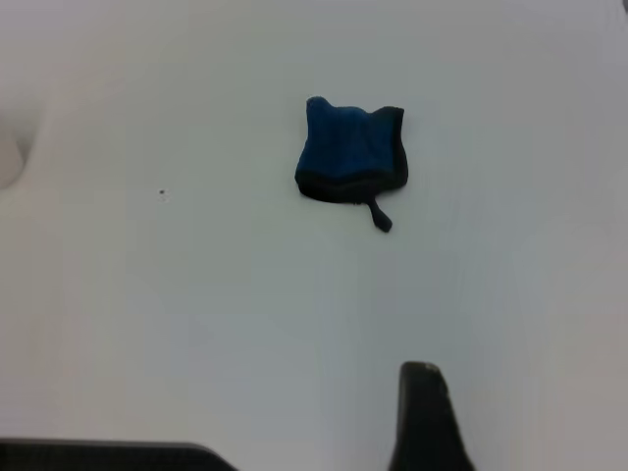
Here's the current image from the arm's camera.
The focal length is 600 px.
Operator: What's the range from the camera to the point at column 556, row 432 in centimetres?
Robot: Around 45.8 cm
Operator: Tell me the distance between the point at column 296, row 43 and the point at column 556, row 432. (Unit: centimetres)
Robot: Around 49.5 cm
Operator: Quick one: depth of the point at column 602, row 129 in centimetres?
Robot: Around 61.9 cm
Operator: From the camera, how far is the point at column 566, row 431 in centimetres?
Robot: Around 45.9 cm
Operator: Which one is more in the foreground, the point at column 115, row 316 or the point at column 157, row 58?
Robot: The point at column 115, row 316
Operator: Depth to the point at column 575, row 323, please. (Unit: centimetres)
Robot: Around 50.6 cm
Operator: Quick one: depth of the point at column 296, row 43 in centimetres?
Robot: Around 70.5 cm
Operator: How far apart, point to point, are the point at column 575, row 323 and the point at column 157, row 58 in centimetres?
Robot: Around 52.5 cm
